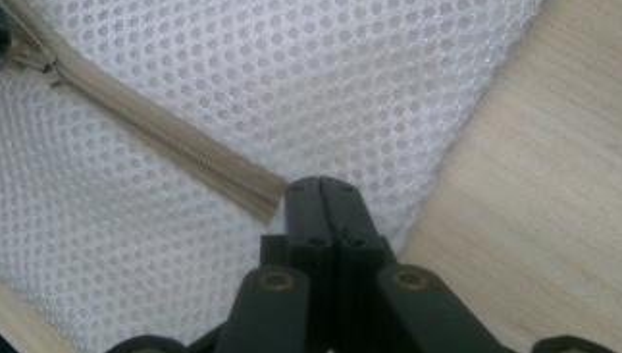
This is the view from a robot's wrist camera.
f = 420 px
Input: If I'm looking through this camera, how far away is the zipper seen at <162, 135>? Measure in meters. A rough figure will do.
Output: Approximately 0.12m.
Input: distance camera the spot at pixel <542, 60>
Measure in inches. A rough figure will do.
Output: Approximately 4in.
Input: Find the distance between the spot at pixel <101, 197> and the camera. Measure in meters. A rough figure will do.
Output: Approximately 0.12m.
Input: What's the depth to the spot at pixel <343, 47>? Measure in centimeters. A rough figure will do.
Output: Approximately 11cm.
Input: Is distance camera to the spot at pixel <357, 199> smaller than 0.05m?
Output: No.
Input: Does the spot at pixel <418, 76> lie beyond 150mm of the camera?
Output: No.
